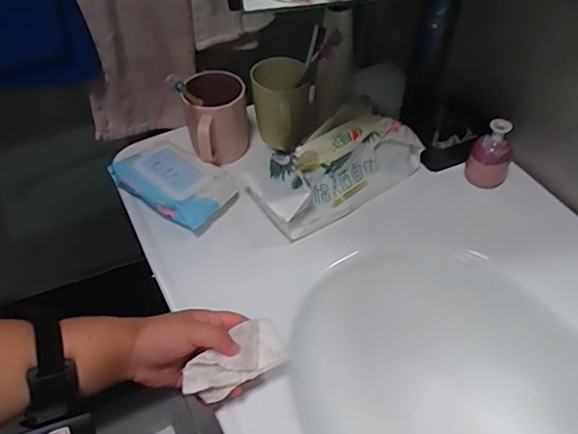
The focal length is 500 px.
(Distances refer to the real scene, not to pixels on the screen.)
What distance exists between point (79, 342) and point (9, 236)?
1614mm

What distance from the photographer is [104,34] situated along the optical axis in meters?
0.635

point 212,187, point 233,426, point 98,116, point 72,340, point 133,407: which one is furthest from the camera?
point 133,407

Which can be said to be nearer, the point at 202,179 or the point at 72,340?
the point at 72,340

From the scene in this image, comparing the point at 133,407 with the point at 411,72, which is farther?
the point at 133,407

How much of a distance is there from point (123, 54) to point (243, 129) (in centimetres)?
17.9

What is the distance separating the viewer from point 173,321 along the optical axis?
0.462m

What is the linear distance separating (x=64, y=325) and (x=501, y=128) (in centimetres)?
53.9

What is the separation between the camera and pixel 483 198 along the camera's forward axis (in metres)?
0.688

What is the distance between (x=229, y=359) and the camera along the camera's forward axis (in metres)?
0.460

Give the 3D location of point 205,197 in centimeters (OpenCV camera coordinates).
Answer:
(-10.3, -2.4, 62.2)

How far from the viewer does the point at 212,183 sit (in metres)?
0.638

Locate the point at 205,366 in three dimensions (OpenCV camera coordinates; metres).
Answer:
(-0.075, 0.135, 0.454)

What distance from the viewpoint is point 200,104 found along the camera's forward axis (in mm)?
631

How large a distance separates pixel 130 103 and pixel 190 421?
109.2cm

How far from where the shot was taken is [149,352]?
44.4cm

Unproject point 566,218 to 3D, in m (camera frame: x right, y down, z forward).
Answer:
(0.375, 0.002, 0.661)

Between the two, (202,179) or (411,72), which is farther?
(411,72)

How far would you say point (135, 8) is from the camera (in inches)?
24.63

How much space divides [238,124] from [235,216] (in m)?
0.123

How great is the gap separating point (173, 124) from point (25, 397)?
0.465 m

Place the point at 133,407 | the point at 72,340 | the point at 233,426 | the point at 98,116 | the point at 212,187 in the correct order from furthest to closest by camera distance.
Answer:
the point at 133,407 > the point at 98,116 > the point at 212,187 > the point at 233,426 > the point at 72,340

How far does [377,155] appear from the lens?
66.6 centimetres
